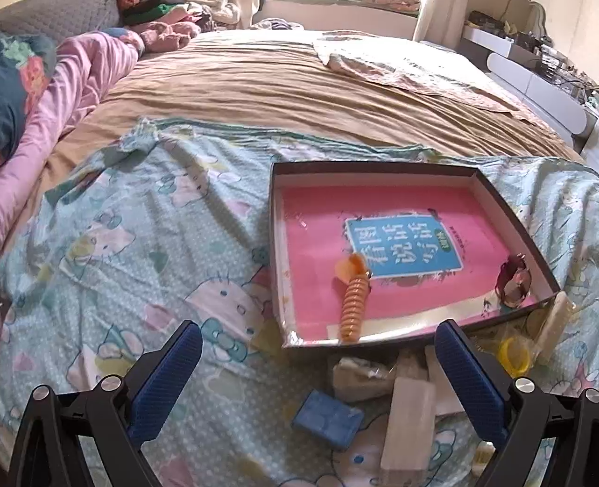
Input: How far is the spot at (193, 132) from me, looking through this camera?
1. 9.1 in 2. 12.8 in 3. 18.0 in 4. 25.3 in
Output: 3
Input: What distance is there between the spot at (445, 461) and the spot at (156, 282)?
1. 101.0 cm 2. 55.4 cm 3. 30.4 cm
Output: 3
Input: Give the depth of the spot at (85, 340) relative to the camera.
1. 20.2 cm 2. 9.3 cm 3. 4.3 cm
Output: 1
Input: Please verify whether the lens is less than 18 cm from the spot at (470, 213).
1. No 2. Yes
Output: 1
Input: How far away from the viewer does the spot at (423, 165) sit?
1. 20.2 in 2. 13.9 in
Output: 2
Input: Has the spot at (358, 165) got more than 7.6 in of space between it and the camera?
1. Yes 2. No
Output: 1
